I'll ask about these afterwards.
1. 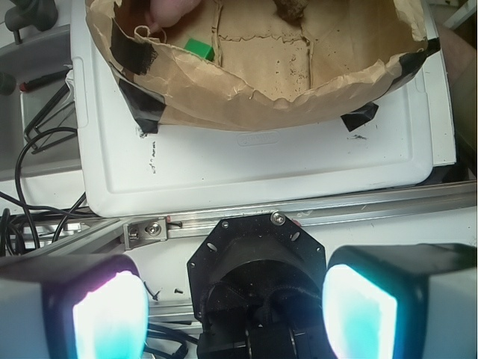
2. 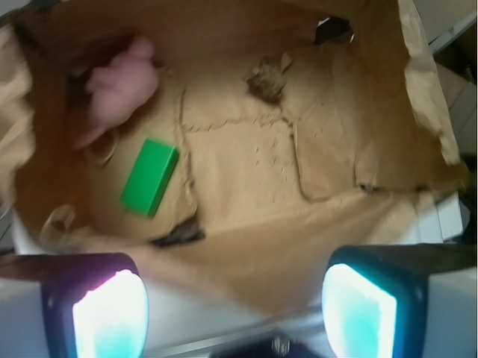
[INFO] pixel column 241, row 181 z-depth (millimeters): 225
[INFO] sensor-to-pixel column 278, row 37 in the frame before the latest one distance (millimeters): 279
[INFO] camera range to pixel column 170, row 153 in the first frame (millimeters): 275
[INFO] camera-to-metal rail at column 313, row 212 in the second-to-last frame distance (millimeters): 270
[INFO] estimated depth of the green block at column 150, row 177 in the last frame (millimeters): 214
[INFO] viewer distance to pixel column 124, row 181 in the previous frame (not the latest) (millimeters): 275
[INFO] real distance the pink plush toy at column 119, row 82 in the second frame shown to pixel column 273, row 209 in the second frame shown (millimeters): 173
